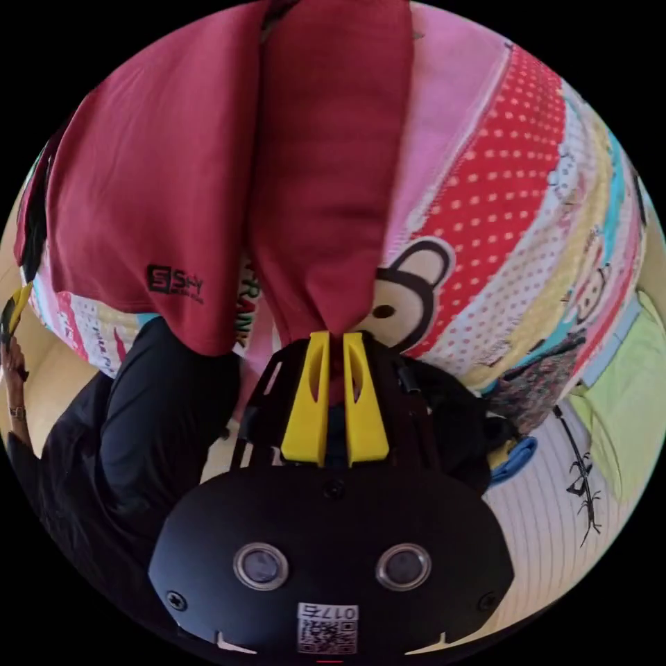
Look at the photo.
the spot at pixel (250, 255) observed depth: 14.2 cm
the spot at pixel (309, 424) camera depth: 6.8 cm
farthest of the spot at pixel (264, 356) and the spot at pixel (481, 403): the spot at pixel (481, 403)
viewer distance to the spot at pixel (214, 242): 11.2 cm
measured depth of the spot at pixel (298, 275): 15.3 cm
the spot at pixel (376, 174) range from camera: 10.4 cm
